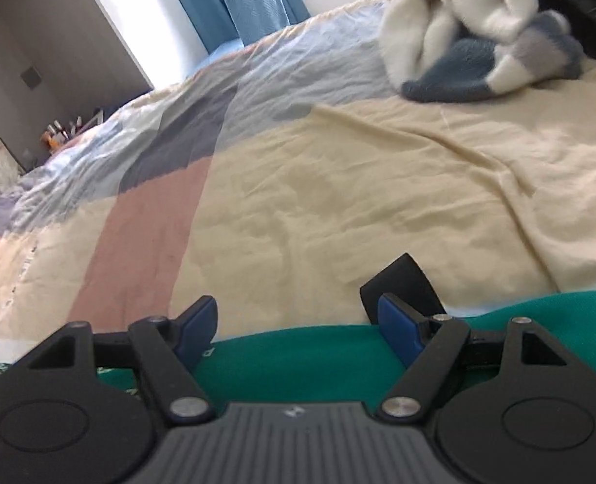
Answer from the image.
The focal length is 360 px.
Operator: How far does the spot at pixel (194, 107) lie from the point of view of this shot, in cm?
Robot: About 53.1 cm from the camera.
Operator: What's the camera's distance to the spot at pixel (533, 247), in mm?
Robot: That's 156 mm.
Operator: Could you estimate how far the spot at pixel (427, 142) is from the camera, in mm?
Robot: Around 236 mm.
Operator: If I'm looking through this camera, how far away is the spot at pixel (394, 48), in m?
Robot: About 0.336 m from the camera.
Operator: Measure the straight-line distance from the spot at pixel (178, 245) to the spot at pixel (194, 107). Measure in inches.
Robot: Approximately 12.6 in.
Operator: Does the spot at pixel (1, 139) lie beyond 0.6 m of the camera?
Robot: yes
